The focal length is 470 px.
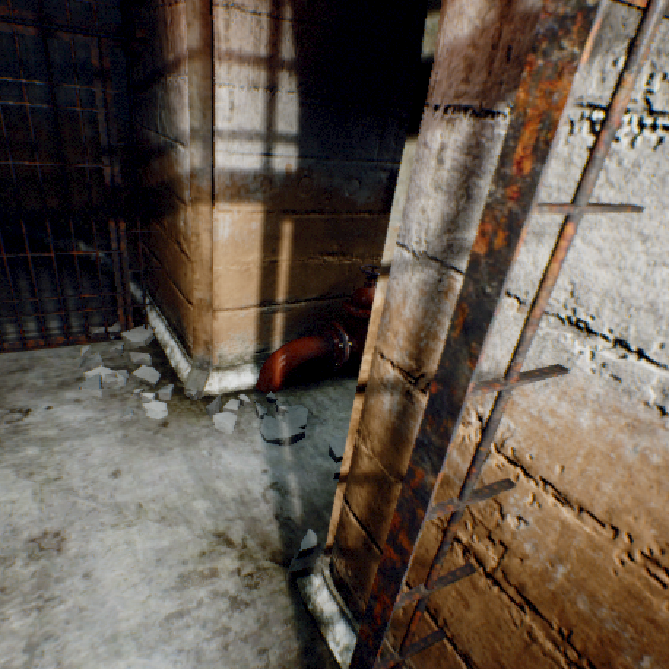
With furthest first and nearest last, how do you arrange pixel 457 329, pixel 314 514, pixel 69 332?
pixel 69 332
pixel 314 514
pixel 457 329

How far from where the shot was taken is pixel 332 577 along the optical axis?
191cm

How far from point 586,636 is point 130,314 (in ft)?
12.4

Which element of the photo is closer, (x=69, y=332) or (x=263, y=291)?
(x=263, y=291)

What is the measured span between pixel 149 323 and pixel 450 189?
3.58m

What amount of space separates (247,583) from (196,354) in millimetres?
1757

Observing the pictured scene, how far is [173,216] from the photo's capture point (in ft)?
10.8

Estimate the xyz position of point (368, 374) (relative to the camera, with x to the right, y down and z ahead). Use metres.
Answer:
(0.11, 0.14, 1.54)

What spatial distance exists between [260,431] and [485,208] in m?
2.55

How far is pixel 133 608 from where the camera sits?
71.4 inches

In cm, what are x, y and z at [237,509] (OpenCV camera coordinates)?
(-53, 94, 240)

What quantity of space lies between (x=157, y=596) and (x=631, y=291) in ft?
6.70

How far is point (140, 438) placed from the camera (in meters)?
2.79

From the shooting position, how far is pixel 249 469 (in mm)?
2689

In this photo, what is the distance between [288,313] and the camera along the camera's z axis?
11.5 ft

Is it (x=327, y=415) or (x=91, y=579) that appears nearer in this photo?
(x=91, y=579)

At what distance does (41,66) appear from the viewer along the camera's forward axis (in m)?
5.05

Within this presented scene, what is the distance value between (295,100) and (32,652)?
9.95 feet

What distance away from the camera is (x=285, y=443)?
2.92 m

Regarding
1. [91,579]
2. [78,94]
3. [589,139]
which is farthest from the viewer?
[78,94]

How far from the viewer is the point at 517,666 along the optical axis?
111cm

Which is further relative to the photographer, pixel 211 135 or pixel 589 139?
pixel 211 135

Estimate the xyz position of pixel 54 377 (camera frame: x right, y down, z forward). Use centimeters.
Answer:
(-205, 32, 325)
